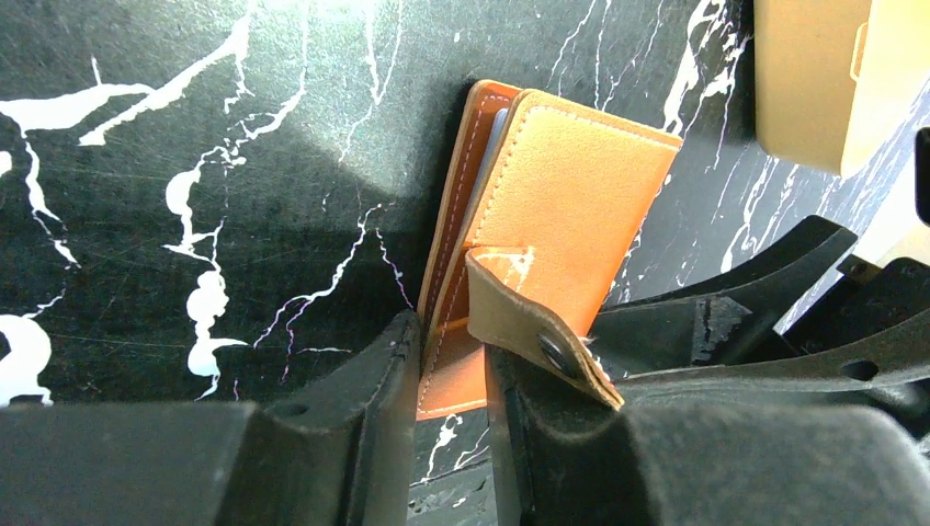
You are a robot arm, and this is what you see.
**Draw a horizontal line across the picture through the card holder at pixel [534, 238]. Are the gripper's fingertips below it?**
yes

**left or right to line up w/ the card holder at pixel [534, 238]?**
right

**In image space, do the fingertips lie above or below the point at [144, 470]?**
above

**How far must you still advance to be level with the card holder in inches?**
0.5

